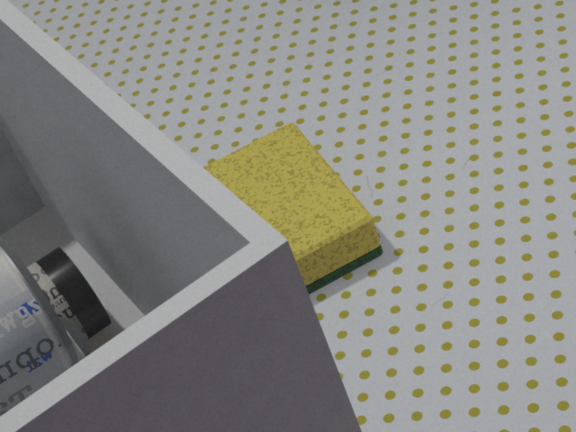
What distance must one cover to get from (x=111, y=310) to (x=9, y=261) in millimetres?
180

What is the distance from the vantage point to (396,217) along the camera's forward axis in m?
0.678

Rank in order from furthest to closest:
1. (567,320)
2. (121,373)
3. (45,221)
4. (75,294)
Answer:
(45,221) → (75,294) → (567,320) → (121,373)

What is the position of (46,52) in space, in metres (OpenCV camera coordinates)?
(-0.096, -0.065, 0.478)

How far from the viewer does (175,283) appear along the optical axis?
0.526 metres

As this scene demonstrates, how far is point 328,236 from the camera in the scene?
638 mm

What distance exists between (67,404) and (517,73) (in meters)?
0.465

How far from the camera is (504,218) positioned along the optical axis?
25.78 inches

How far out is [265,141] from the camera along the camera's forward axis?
0.708 metres

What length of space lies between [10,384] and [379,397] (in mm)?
184

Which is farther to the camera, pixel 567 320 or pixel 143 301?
pixel 143 301

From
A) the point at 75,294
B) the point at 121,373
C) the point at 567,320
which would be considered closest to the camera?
the point at 121,373

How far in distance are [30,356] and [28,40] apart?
131 millimetres

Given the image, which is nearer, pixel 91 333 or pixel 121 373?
pixel 121 373

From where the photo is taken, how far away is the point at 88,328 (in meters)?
0.647

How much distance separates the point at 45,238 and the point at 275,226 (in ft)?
0.551

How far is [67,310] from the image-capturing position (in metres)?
0.636

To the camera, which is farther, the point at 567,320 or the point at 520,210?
the point at 520,210

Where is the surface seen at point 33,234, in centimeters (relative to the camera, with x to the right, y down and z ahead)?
(-15.8, 1.1, 74.9)

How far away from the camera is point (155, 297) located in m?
0.598

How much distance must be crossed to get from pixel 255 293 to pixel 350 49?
1.506 feet

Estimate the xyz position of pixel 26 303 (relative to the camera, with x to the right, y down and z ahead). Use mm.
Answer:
(-108, 36, 500)

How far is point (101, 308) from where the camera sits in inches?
25.38
